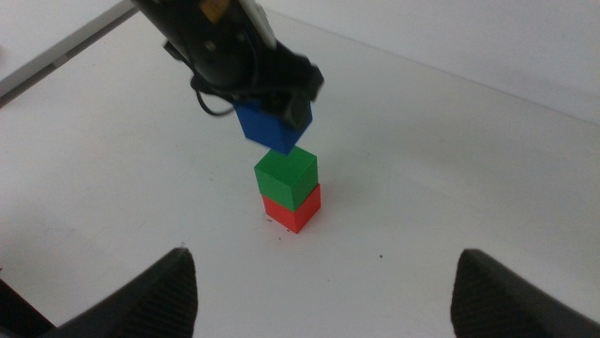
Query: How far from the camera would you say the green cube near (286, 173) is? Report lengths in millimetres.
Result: 456
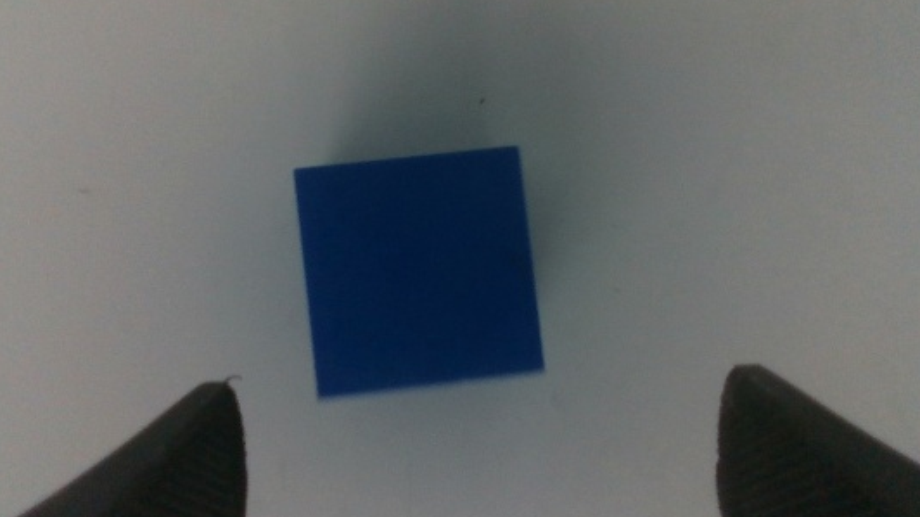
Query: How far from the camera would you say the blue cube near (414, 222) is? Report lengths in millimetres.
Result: 174
